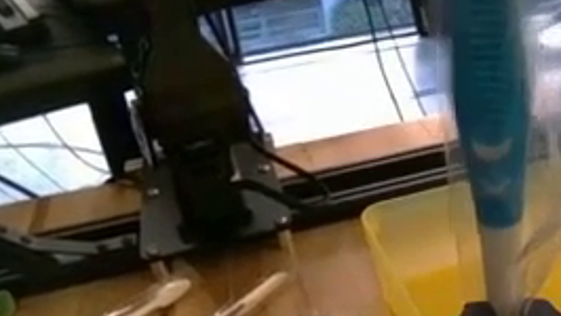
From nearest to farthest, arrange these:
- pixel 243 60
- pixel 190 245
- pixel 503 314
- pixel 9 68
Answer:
pixel 503 314, pixel 190 245, pixel 9 68, pixel 243 60

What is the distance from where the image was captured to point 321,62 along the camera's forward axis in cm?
362.7

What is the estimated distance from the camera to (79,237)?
2.205 ft

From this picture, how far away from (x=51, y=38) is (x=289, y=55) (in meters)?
2.78

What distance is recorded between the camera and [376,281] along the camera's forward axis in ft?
1.76

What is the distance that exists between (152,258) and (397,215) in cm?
21.0

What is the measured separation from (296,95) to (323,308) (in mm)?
2772

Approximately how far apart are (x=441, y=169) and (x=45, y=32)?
63.2 centimetres

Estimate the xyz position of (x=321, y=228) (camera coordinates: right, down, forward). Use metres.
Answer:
(0.038, 0.064, 0.623)

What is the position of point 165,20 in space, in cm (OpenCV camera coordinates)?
(-7.9, -10.0, 54.1)

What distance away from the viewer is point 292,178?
683 mm

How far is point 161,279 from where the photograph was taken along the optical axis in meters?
0.59

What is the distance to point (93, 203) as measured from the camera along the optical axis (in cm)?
73.9

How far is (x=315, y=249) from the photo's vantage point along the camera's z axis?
0.59 metres

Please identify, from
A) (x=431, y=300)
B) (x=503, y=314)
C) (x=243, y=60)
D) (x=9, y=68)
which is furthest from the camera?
(x=243, y=60)

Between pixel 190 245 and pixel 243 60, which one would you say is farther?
pixel 243 60

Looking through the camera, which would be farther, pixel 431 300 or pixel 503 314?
pixel 431 300

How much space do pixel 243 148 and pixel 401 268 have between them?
0.22m

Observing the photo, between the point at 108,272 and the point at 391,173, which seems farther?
the point at 391,173

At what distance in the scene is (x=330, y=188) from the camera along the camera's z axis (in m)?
0.68

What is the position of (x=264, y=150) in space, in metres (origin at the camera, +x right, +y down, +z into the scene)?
(-0.012, -0.006, 0.684)

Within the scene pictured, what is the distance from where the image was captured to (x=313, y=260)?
1.907 ft

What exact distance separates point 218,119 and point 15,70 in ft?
1.59
